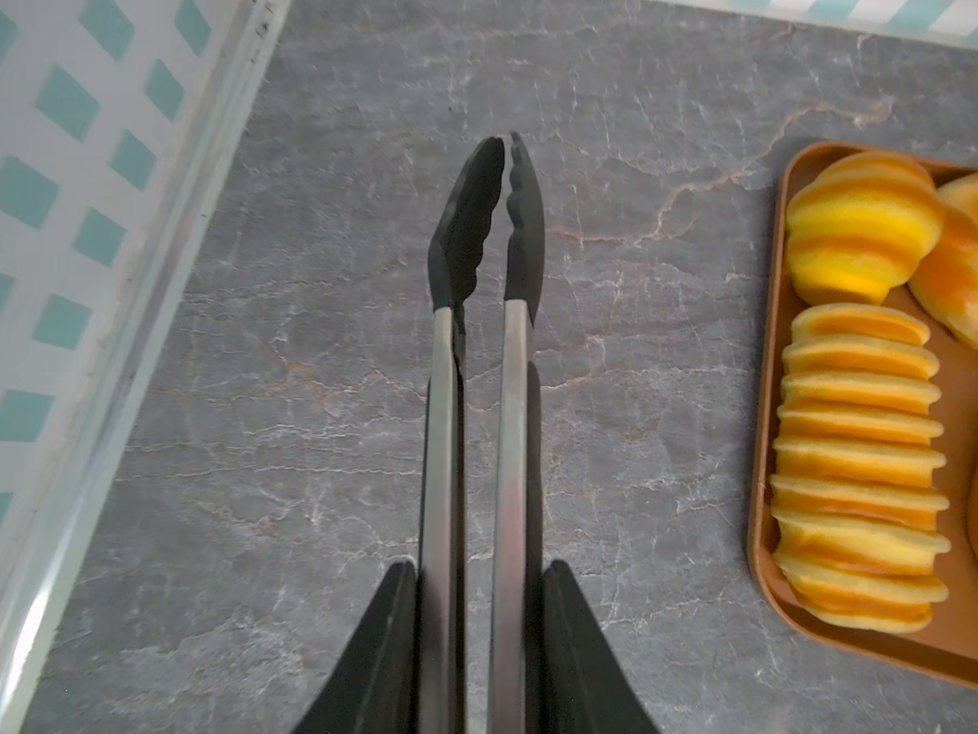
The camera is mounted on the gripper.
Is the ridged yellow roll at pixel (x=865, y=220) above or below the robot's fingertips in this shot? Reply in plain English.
The ridged yellow roll at pixel (x=865, y=220) appears above the robot's fingertips in the shot.
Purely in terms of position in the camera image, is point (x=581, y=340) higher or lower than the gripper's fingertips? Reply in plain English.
Point (x=581, y=340) is higher in the camera image.
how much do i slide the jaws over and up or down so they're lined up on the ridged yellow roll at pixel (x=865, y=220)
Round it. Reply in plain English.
Shift 20 cm right and 5 cm up.
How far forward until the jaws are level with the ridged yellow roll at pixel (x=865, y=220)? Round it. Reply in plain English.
The ridged yellow roll at pixel (x=865, y=220) is 16 cm ahead.
